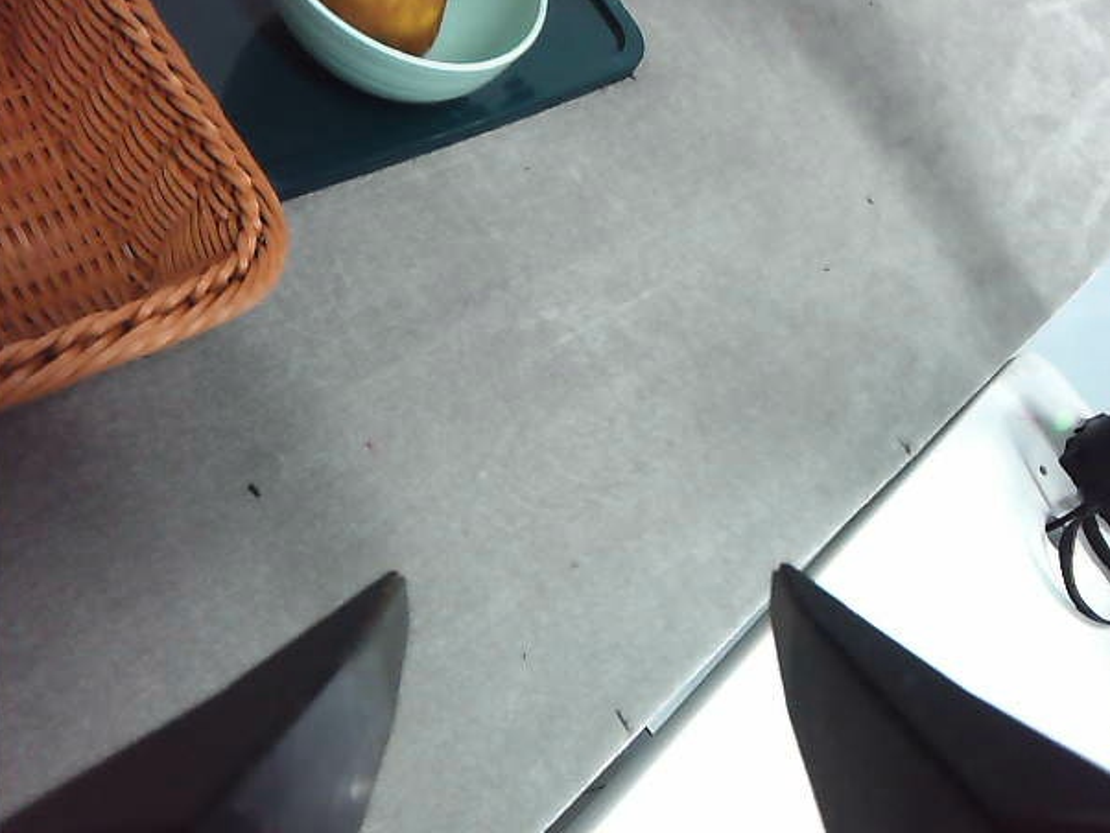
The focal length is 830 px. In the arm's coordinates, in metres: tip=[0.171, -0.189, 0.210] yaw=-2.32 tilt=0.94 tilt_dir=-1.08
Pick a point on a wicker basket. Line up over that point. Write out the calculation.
Wicker basket: pixel (139, 229)
Spot straight below the gripper: (366, 745)
Gap right in the image ~ -0.101 m
Gap up in the image ~ 0.156 m
Image right, in the arm's axes = (cos(yaw), sin(yaw)) = (cos(-2.32), sin(-2.32)) = (-0.681, -0.732)
Image up, in the arm's axes = (-sin(yaw), cos(yaw)) = (0.732, -0.681)
Move = gap right * image right + gap up * image up = -0.101 * (-0.681, -0.732) + 0.156 * (0.732, -0.681) = (0.183, -0.032) m
Target = tip + move = (0.171, -0.189) + (0.183, -0.032) = (0.354, -0.221) m
Distance to move = sqrt(0.183**2 + (-0.032)**2) = 0.186 m
Already lined up (within 0.02 m)? 0.186 >= 0.02, so no
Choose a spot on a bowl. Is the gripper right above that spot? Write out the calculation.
Bowl: pixel (495, 13)
Spot straight below the gripper: (366, 745)
Gap right in the image ~ 0.011 m
Gap up in the image ~ 0.302 m
Image right, in the arm's axes = (cos(yaw), sin(yaw)) = (cos(-2.32), sin(-2.32)) = (-0.681, -0.732)
Image up, in the arm's axes = (-sin(yaw), cos(yaw)) = (0.732, -0.681)
Move = gap right * image right + gap up * image up = 0.011 * (-0.681, -0.732) + 0.302 * (0.732, -0.681) = (0.214, -0.214) m
Target = tip + move = (0.171, -0.189) + (0.214, -0.214) = (0.385, -0.403) m
Distance to move = sqrt(0.214**2 + (-0.214)**2) = 0.303 m
Lined up (within 0.02 m)? 0.303 >= 0.02, so no
